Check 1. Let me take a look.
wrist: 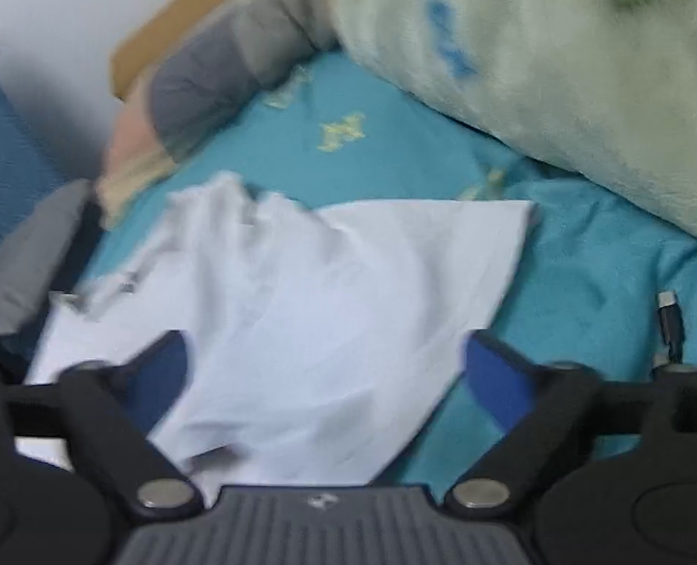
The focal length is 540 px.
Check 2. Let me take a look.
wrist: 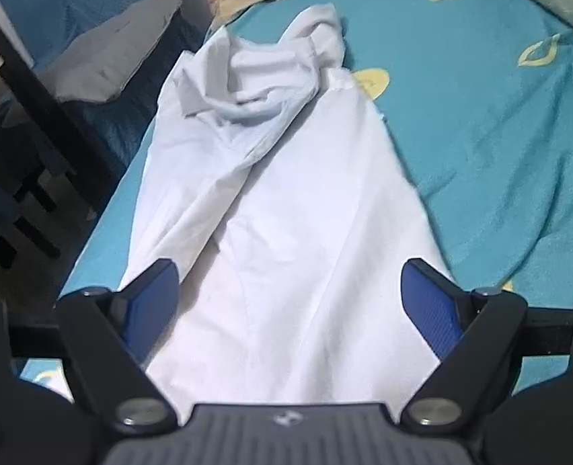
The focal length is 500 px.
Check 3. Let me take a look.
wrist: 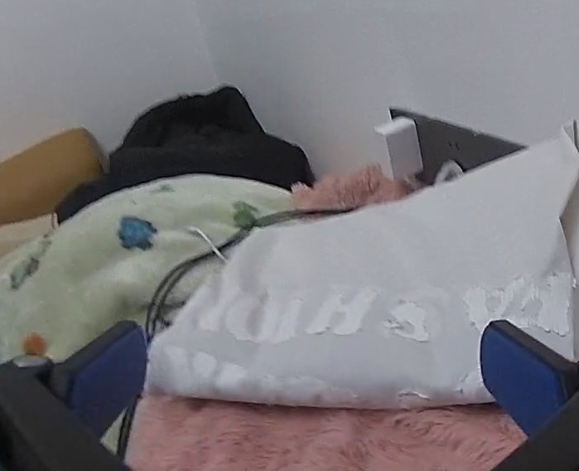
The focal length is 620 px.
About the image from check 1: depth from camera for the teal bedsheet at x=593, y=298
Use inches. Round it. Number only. 9
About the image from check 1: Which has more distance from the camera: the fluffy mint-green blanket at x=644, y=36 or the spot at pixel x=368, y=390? spot at pixel x=368, y=390
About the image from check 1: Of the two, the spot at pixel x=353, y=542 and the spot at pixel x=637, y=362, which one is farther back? spot at pixel x=637, y=362
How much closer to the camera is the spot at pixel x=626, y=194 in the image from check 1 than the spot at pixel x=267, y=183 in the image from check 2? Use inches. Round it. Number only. 7
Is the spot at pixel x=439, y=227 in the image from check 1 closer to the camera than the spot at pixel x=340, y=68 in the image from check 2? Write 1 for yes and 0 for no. 1
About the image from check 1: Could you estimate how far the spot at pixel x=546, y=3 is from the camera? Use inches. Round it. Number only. 7
